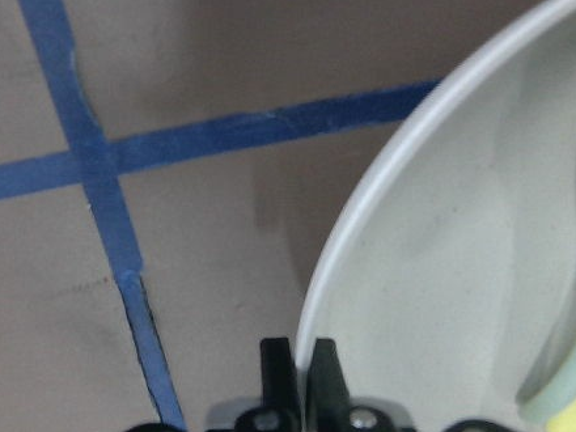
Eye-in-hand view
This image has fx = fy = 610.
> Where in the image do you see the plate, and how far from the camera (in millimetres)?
x=441, y=282, 167 mm
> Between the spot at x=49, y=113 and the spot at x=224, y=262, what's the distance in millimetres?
Around 66 mm, point to point.
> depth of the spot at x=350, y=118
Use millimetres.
Estimated at 168 mm.
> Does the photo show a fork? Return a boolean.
false
